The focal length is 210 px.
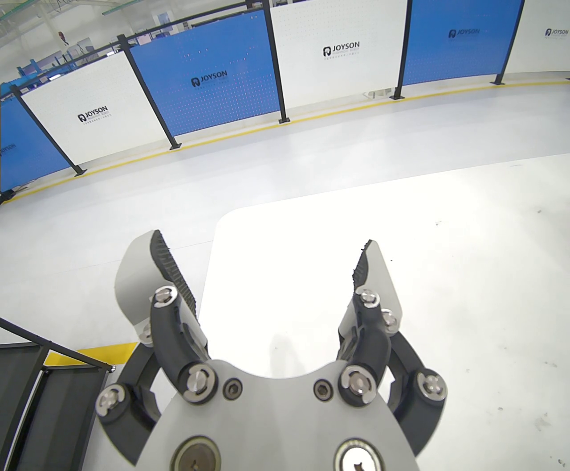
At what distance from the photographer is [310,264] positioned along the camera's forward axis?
0.33 m

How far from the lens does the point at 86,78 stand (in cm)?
209.6

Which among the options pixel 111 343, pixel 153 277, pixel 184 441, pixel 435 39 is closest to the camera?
pixel 184 441

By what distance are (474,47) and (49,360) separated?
4959 millimetres

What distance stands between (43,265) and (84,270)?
1.784 ft

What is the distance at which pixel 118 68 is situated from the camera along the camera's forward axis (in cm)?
210.5

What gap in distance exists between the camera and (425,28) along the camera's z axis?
7.014 ft

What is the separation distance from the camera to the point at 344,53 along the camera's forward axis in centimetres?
226.7

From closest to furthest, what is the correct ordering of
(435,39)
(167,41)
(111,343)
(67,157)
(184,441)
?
(184,441) < (111,343) < (167,41) < (435,39) < (67,157)

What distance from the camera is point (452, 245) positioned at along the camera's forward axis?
30.9cm

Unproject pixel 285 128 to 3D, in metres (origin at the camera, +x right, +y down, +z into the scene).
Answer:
(0.101, -1.397, 2.611)

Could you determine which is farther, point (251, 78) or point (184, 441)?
point (251, 78)

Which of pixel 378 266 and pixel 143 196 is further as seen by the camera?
pixel 143 196

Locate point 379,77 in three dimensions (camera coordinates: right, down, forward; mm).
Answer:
(1244, -2000, 2500)

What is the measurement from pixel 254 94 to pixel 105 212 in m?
2.08

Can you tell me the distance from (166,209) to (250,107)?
1.67m

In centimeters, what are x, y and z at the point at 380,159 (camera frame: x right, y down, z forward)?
(89.9, -71.6, 184.1)

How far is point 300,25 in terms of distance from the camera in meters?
2.03

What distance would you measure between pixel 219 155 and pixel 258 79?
96.9cm

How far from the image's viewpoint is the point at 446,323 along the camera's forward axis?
241 mm

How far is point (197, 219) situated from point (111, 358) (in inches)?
41.14

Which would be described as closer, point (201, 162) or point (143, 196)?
point (143, 196)

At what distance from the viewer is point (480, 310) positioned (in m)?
0.24
